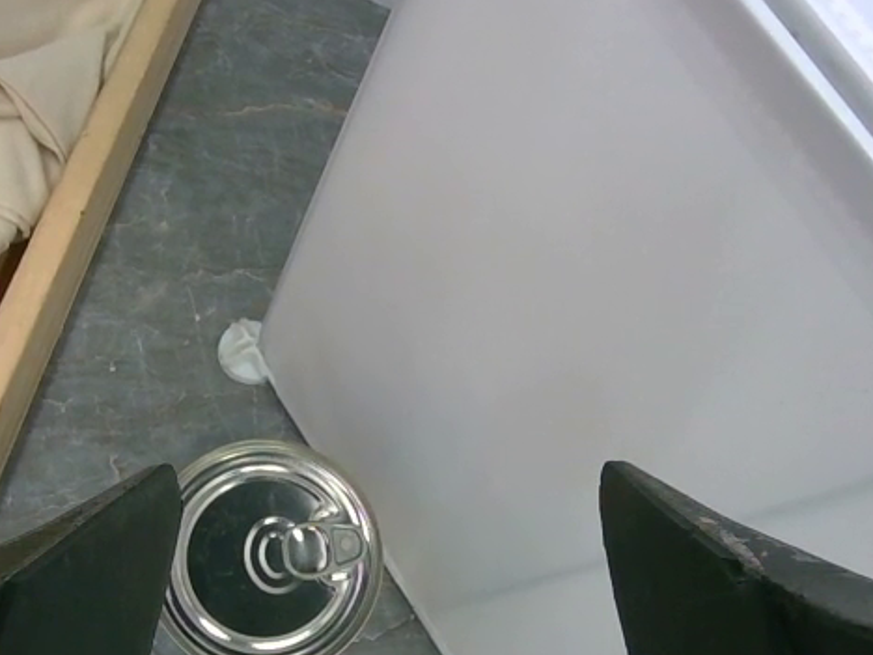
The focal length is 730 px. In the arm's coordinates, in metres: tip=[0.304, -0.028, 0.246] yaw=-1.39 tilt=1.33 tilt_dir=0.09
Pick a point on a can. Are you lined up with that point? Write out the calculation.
Can: at (277, 570)
Spot straight below the gripper: (265, 585)
Gap right in the image: about 0.004 m
Gap up in the image: about 0.005 m
Image right, in the arm's axes = (cos(yaw), sin(yaw)) = (cos(-1.39), sin(-1.39)) = (0.180, -0.984)
Image up, in the arm's axes = (-sin(yaw), cos(yaw)) = (0.984, 0.180)
Move = gap right * image right + gap up * image up = 0.004 * (0.180, -0.984) + 0.005 * (0.984, 0.180) = (0.006, -0.003) m
Target = tip + move = (0.304, -0.028) + (0.006, -0.003) = (0.310, -0.031) m
Length of the move = sqrt(0.006^2 + (-0.003)^2) = 0.007 m
Lined up (within 0.02 m)? 0.007 < 0.02, so yes
